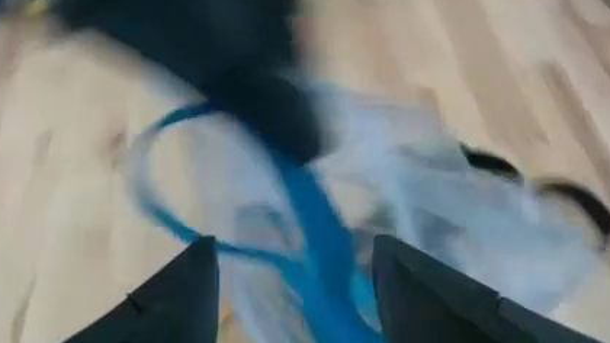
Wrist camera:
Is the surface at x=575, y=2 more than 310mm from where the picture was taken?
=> Yes.
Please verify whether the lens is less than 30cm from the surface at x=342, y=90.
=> No.
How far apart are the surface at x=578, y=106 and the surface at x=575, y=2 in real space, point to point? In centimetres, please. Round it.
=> 13cm.
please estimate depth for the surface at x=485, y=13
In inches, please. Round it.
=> 17in.
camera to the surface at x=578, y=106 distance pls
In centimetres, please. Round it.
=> 38cm.
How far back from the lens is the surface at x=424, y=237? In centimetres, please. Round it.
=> 30cm.
